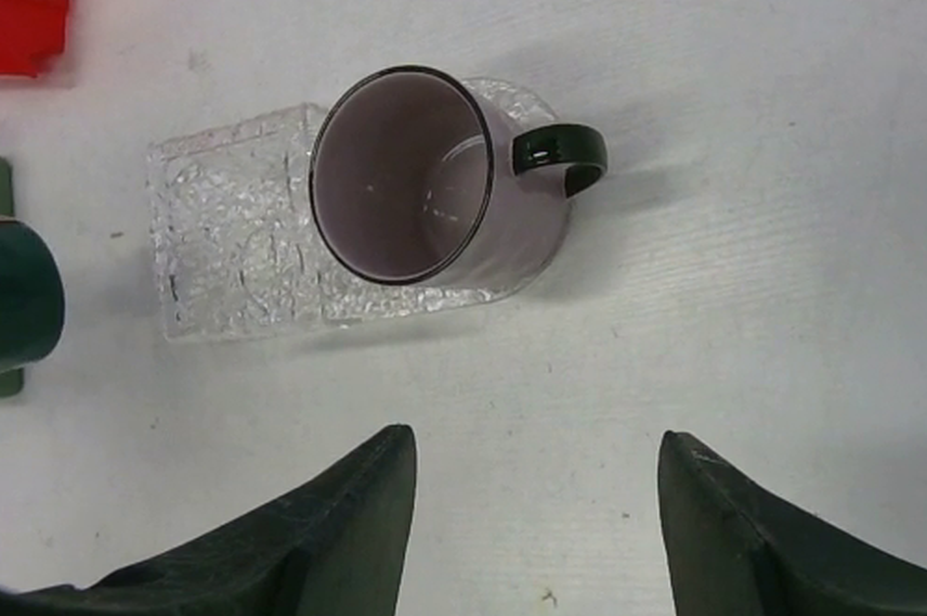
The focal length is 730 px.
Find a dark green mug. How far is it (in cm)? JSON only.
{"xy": [8, 279], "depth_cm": 34.3}
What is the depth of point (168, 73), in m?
0.47
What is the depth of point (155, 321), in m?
0.48
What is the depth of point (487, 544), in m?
0.38
